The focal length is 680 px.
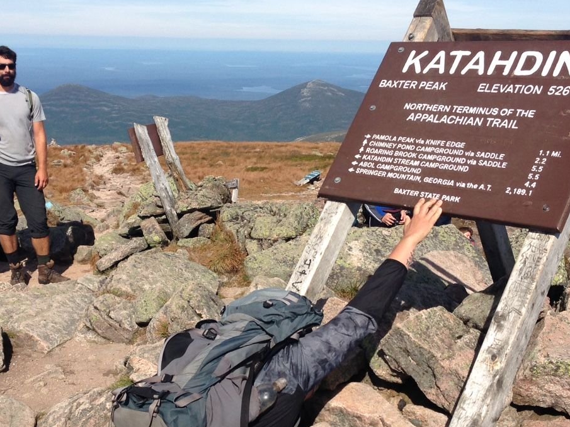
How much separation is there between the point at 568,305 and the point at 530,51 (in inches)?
97.6

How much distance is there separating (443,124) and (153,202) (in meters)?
8.33

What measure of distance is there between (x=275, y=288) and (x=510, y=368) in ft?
6.31

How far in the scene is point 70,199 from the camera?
2739 cm

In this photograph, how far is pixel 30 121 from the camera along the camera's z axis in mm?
10037

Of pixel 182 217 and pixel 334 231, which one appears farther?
pixel 182 217

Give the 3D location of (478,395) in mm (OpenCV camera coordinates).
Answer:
(1340, 1266, 4684)

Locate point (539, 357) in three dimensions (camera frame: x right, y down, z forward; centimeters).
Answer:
(213, 121, 571)

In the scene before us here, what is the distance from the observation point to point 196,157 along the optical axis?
166 ft

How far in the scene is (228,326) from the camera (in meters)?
5.17

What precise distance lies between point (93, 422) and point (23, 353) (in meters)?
2.49

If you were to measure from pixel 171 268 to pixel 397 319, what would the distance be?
15.3 feet

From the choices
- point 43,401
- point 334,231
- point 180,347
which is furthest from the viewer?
point 43,401

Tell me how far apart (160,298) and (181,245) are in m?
3.49

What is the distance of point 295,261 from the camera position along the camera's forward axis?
1003 cm

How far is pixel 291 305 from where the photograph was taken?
538 cm

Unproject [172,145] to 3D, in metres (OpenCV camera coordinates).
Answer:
(-2.40, -1.43, 14.46)

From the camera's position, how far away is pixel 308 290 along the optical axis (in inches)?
239

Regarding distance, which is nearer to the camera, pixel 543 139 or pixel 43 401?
pixel 543 139

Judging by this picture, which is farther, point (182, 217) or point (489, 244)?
point (182, 217)

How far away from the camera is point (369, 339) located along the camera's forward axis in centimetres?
647

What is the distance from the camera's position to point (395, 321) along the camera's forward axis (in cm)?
624

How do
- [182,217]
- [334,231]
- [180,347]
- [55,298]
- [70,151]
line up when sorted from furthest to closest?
[70,151] > [182,217] > [55,298] > [334,231] > [180,347]
